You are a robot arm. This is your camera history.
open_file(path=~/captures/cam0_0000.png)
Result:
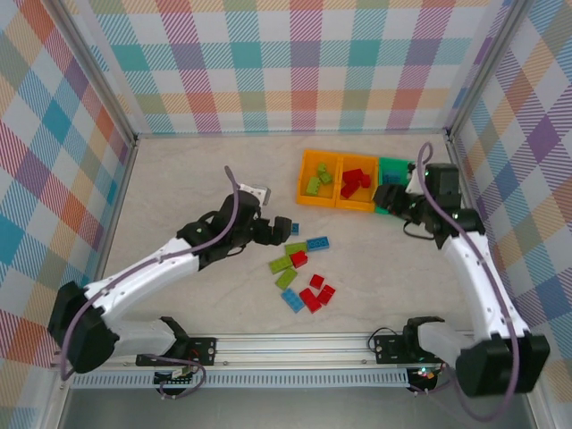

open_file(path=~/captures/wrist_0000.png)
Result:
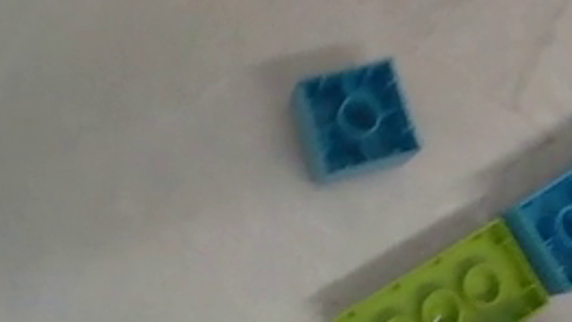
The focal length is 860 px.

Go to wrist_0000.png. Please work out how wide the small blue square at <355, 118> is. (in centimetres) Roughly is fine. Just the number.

4

